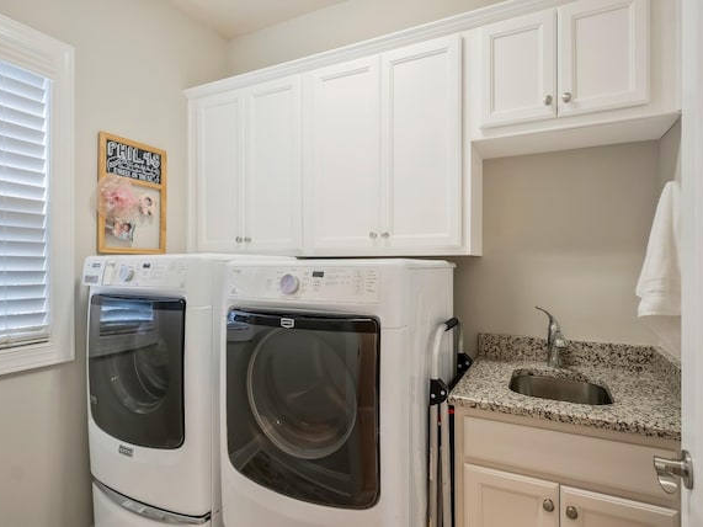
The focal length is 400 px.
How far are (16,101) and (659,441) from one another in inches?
103

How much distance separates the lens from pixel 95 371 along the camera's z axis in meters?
1.74

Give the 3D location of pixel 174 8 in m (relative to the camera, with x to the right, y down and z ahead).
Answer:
(-1.02, -1.47, 2.33)

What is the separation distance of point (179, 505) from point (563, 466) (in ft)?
4.50

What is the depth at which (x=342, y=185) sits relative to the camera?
1.98 m

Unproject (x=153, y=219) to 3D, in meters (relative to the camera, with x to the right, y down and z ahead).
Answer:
(-1.09, -0.24, 2.22)

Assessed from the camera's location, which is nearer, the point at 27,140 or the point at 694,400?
the point at 694,400

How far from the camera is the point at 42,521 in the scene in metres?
1.75

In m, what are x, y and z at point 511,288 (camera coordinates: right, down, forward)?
(0.79, 0.12, 1.99)

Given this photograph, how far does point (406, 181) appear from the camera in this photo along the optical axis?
5.97 ft

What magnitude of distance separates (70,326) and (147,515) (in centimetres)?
89

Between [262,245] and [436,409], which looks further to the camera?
[262,245]

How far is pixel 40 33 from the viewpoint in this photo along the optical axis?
173 centimetres

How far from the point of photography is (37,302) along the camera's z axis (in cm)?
174

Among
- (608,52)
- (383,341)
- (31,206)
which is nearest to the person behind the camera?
(383,341)

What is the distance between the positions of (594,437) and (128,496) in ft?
5.78

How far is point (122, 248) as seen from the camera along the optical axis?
2074 mm

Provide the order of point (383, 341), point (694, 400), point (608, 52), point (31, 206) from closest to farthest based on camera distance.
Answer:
point (694, 400)
point (383, 341)
point (608, 52)
point (31, 206)

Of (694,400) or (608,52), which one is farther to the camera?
(608,52)

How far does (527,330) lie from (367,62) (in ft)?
4.92

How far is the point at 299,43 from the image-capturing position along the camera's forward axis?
245cm

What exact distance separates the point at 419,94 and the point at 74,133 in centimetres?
158

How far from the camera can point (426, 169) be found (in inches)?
69.9
